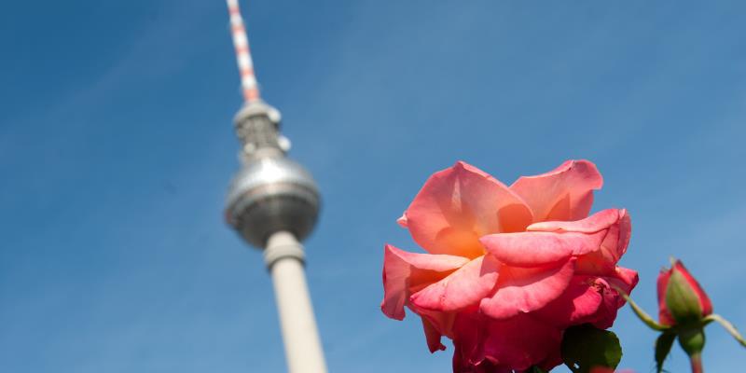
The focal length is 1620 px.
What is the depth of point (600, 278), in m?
0.725
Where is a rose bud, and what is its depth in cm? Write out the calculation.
Pixel: (681, 297)
Opposite edges: (670, 269), (691, 323)
Apparent size = √((691 - 670)² + (323 - 269)²) = 58 px
Physical size ≈ 2.2 cm
Depth = focal length × physical size / apparent size = 1620 × 2.2 / 58 = 61.4 cm
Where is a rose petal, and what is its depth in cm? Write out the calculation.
Pixel: (463, 211)
Opposite edges: (405, 219), (523, 202)
Apparent size = √((523 - 405)² + (219 - 202)²) = 119 px
Physical size ≈ 5.5 cm
Depth = focal length × physical size / apparent size = 1620 × 5.5 / 119 = 74.9 cm
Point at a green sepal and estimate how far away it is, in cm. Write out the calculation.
Pixel: (641, 311)
Opposite edges: (612, 284), (665, 330)
Apparent size = √((665 - 612)² + (330 - 284)²) = 70 px
Physical size ≈ 2.7 cm
Depth = focal length × physical size / apparent size = 1620 × 2.7 / 70 = 62.5 cm
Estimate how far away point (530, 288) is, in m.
0.693
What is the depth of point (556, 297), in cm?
68.6
